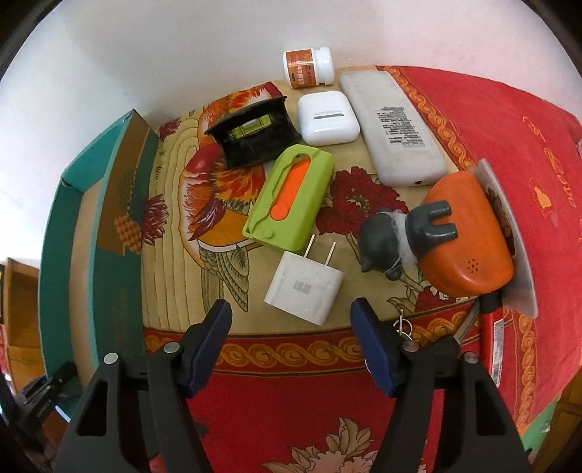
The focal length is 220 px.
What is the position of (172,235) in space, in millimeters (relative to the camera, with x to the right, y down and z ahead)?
(-97, -7, 165)

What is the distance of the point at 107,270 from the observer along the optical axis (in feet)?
0.40

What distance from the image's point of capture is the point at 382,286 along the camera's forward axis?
125 mm

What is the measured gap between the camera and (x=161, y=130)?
214 mm

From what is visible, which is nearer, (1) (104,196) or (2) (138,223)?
(1) (104,196)

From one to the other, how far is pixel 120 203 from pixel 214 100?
0.505 feet

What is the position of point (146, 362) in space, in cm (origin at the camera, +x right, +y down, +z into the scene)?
(-5.4, 4.4, 6.2)

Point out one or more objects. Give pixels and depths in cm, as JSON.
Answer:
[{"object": "white charger", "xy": [304, 289], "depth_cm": 11.5}]

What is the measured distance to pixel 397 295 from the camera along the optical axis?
0.12 m

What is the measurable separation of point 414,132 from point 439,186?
0.06m

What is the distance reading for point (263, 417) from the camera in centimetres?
11.4

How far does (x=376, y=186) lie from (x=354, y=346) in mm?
105

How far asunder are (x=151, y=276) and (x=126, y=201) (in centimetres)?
7.0

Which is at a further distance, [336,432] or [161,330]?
[161,330]

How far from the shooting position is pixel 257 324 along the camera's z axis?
0.13 m

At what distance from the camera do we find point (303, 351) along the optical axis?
0.404 feet

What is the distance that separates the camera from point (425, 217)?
0.09 m

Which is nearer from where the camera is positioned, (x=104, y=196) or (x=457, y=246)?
(x=457, y=246)
